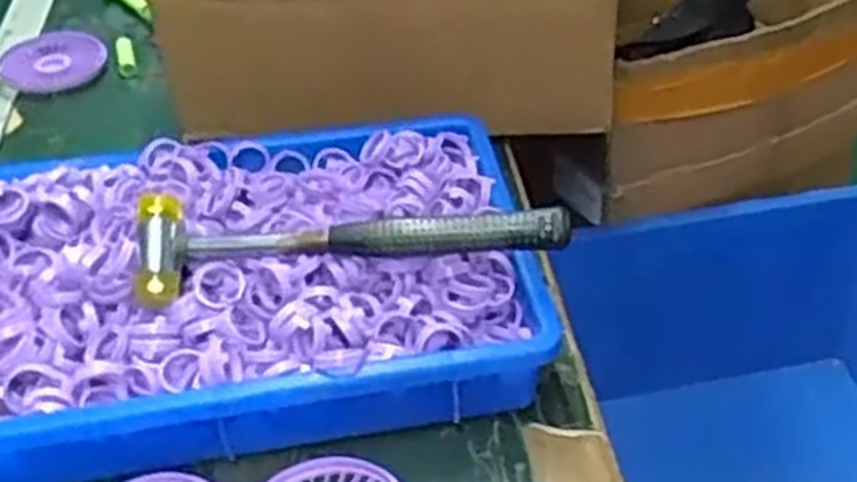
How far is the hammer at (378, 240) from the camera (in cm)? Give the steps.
Opposite edges: (136, 231), (566, 246)
Physical size across the view ~ 24.3 cm
Size in the image = sqrt((566 - 136)**2 + (246 - 231)**2) = 430 px
Focal length ~ 1010 px
Distance from the camera = focal length * physical size / size in the image = 1010 * 24.3 / 430 = 57.1 cm
